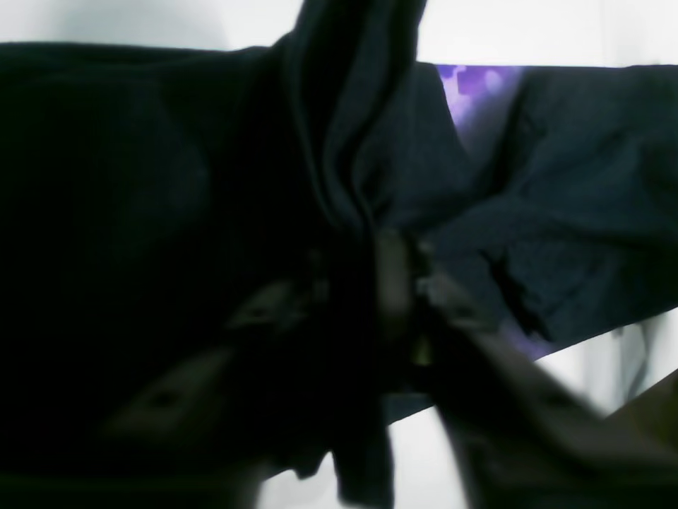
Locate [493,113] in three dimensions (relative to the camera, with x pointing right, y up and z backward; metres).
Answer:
(0.070, 0.064, -0.169)

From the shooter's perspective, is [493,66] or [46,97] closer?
[46,97]

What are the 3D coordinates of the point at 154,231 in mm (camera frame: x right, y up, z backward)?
(-54, 7, -116)

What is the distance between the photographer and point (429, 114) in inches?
5.83

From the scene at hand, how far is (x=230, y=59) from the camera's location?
0.388ft

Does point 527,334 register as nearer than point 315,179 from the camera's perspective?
No

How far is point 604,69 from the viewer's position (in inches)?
8.27

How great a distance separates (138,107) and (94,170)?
0.071 ft

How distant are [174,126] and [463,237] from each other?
4.39 inches

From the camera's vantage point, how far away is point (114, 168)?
11.2 centimetres

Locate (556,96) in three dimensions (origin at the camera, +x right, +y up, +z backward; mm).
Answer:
(110, 80, -188)

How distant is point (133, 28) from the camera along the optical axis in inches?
4.92

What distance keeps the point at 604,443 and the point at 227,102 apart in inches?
4.80

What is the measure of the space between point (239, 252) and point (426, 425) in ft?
0.396

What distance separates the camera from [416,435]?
175 millimetres

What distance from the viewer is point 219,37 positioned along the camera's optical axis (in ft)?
0.436

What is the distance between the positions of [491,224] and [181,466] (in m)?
0.145

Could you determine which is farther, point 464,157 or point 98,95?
point 464,157

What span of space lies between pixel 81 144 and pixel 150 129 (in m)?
0.018

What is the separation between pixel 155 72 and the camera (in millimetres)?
115

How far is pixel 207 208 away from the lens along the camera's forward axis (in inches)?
4.77
